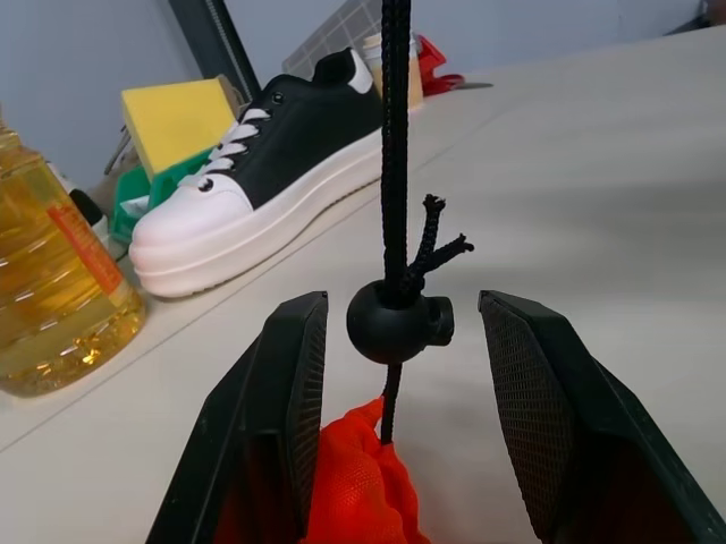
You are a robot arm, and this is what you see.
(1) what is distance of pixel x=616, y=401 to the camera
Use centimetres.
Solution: The estimated depth of pixel x=616, y=401 from the camera is 6.4 centimetres.
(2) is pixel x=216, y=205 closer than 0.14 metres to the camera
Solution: No.
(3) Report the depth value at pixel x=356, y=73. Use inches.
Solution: In camera coordinates, pixel x=356, y=73 has a depth of 15.1 inches.
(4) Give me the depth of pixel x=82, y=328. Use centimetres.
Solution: The distance from the camera to pixel x=82, y=328 is 27.8 centimetres.
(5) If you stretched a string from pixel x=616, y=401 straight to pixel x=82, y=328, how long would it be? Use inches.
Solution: Straight-line distance, pixel x=616, y=401 to pixel x=82, y=328: 11.9 inches.
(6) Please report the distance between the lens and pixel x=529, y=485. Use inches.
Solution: In this image, the depth of pixel x=529, y=485 is roughly 3.1 inches.
